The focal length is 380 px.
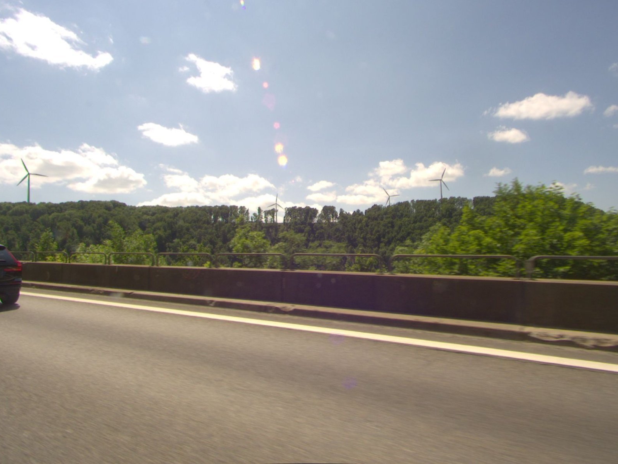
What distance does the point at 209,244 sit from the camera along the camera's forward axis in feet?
94.4

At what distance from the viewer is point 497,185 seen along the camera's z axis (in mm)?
15226

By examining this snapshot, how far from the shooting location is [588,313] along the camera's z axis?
585 cm

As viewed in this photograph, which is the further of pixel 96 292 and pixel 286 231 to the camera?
pixel 286 231

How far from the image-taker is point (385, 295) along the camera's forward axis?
24.9 ft

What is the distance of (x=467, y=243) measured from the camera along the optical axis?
40.0ft

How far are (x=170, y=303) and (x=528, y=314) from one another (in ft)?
26.2

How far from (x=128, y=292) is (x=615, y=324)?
36.8 ft

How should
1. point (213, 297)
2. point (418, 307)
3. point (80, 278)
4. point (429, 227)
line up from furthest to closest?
1. point (429, 227)
2. point (80, 278)
3. point (213, 297)
4. point (418, 307)

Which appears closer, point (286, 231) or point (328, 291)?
point (328, 291)

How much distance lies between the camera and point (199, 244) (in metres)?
27.2

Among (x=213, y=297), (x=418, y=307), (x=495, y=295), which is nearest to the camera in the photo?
(x=495, y=295)

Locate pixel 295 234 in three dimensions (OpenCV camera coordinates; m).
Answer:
(-0.57, 0.08, 15.80)

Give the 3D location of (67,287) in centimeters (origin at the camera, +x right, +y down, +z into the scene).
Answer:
(-809, 181, 1264)

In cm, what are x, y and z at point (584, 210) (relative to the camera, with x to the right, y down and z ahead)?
(796, -59, 1102)

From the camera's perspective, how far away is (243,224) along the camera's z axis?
16.9 meters

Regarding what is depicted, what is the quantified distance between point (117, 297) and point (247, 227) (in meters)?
7.05

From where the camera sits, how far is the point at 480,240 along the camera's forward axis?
1197 cm

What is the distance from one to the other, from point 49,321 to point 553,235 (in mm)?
12705

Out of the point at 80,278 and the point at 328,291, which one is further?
the point at 80,278

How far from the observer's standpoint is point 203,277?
10.3 metres

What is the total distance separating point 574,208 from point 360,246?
11.4 meters

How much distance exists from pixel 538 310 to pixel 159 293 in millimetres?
9107
